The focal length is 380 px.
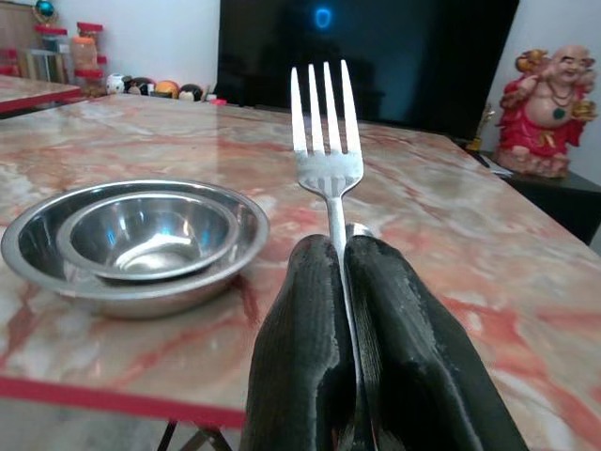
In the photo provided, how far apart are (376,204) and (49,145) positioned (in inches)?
19.05

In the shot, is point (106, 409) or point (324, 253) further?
point (106, 409)

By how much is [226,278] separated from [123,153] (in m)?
0.413

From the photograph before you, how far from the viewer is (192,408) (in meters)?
0.204

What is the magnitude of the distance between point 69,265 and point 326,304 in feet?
0.766

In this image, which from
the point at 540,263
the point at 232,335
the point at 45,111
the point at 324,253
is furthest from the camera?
the point at 45,111

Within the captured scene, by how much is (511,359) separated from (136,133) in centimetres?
64.7

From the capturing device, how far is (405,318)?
0.064 m

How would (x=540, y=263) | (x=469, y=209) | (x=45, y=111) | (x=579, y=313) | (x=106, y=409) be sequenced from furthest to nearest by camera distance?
(x=45, y=111)
(x=469, y=209)
(x=540, y=263)
(x=579, y=313)
(x=106, y=409)

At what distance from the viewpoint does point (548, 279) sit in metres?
0.370

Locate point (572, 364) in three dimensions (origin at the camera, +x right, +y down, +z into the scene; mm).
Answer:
(189, 97, 265)

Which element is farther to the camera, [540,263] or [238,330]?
[540,263]

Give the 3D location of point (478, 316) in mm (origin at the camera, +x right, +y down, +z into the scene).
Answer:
(141, 73, 301)

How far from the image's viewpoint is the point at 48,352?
0.222 meters

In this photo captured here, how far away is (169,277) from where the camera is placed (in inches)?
9.22

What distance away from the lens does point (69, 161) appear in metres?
0.511

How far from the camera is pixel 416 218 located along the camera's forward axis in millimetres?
467

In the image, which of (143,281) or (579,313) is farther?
(579,313)

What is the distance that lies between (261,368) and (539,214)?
59.0 centimetres

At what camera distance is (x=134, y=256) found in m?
0.291

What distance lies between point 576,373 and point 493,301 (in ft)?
0.254

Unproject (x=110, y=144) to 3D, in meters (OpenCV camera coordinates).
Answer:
(-0.297, -0.124, 0.599)

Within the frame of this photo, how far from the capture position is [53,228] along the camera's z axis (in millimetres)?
275
